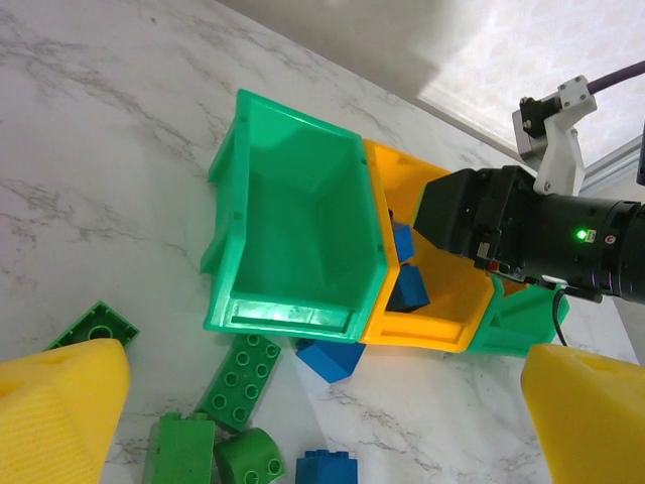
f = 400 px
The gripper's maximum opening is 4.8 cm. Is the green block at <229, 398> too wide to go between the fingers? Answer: No.
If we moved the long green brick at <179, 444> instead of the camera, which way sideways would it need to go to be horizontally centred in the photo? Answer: Right.
